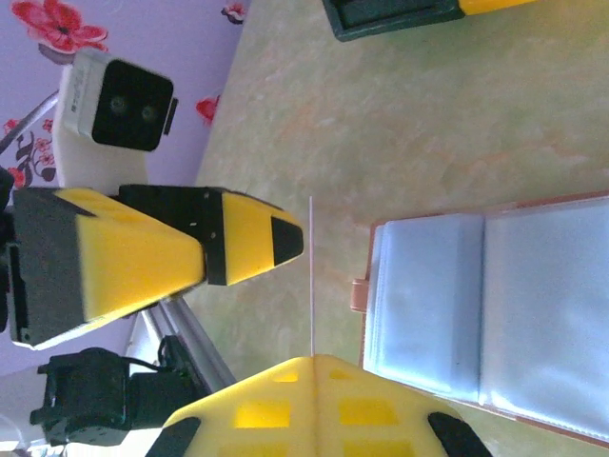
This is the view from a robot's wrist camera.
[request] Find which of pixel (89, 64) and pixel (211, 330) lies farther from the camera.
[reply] Pixel (211, 330).
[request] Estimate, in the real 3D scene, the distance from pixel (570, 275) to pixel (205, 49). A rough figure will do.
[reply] 66 centimetres.
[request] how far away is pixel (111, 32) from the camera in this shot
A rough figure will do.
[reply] 57 centimetres.
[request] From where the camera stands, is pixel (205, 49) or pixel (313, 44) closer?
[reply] Pixel (313, 44).
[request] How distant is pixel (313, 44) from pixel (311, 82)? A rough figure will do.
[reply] 5 centimetres.
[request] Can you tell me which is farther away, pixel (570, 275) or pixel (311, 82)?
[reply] Pixel (311, 82).
